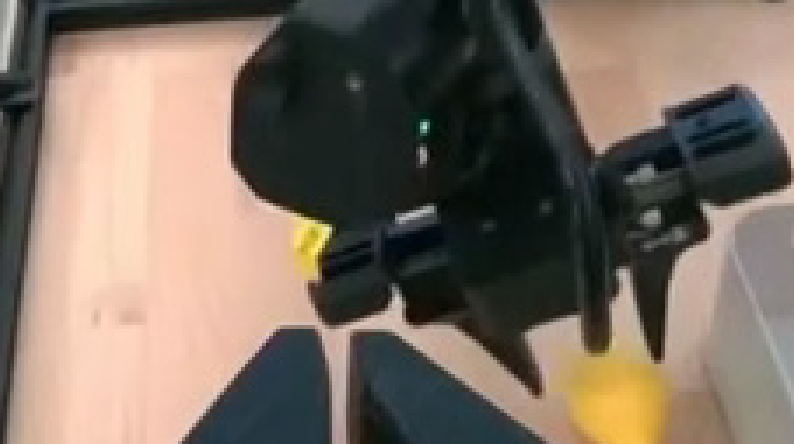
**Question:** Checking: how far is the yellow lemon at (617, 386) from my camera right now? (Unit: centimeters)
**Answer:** The depth is 48.2 centimeters.

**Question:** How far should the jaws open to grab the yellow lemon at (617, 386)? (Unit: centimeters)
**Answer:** Around 4.6 centimeters, I'd say.

